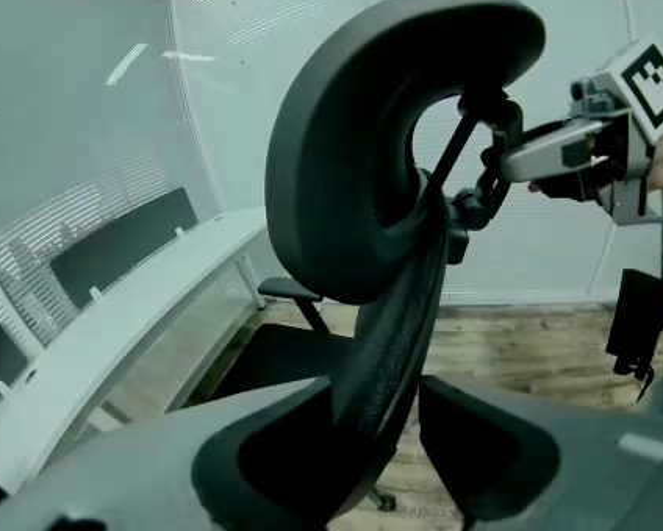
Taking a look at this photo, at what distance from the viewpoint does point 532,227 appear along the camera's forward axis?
92.1 centimetres

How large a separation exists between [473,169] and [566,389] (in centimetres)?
116.0

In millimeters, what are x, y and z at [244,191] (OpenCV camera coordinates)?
(-553, -460, 1448)

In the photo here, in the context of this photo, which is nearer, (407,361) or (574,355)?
(407,361)

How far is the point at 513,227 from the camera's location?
0.965 metres

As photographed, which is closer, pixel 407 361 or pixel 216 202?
pixel 407 361

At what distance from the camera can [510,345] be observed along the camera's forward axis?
0.972m

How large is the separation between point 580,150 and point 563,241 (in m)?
1.296

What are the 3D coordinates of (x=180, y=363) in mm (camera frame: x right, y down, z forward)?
(-975, 608, 1366)

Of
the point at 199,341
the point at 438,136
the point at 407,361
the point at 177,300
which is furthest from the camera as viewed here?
the point at 199,341

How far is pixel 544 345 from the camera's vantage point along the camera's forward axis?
2.897 ft

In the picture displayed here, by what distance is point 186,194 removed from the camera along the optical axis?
1.330 metres

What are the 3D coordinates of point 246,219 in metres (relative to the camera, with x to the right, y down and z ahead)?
(-0.462, -0.245, 1.261)

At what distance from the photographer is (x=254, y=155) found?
129.4cm

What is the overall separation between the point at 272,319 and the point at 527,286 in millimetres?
1736

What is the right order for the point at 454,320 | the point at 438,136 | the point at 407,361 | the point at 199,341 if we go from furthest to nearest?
the point at 199,341 > the point at 454,320 > the point at 438,136 > the point at 407,361

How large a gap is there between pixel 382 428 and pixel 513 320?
4.736 ft

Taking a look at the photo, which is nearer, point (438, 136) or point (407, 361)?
point (407, 361)

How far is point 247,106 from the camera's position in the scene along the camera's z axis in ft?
3.752

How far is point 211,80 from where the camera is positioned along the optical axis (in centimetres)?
111.5

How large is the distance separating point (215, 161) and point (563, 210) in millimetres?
2010

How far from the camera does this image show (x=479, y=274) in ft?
3.859

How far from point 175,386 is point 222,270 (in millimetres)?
983
